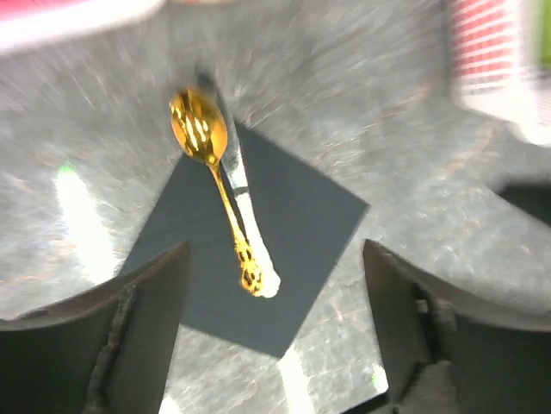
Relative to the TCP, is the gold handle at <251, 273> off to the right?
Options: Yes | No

No

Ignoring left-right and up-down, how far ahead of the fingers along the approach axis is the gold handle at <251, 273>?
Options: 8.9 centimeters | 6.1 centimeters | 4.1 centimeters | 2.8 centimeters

8.9 centimeters

